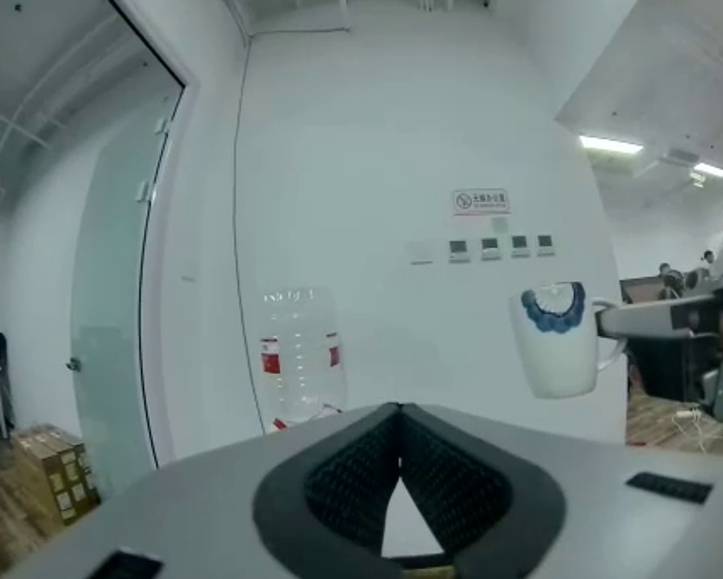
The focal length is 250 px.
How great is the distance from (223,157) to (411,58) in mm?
1141

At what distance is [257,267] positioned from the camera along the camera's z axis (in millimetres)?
1052

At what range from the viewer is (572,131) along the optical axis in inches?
37.54

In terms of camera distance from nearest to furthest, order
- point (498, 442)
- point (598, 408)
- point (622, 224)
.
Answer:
1. point (498, 442)
2. point (598, 408)
3. point (622, 224)

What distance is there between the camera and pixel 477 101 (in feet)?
3.365

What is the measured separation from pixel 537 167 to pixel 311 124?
109.8 cm

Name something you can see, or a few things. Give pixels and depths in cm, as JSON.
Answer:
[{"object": "bottle", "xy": [296, 352], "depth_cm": 70.7}, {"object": "cup", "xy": [557, 342], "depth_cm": 17.8}]

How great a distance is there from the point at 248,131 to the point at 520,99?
1.432 m

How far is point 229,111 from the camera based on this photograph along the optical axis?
3.827ft

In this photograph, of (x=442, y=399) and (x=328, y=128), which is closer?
(x=442, y=399)

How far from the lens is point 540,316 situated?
0.186m

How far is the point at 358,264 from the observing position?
100.7 centimetres

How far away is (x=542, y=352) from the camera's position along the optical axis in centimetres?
18.8

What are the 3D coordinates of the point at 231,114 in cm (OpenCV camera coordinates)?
(-72.5, -93.9, 116.3)

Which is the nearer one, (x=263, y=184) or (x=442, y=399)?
(x=442, y=399)

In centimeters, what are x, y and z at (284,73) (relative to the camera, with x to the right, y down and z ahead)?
(-46.6, -121.7, 117.5)

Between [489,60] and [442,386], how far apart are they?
174.9 cm

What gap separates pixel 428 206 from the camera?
3.278 ft
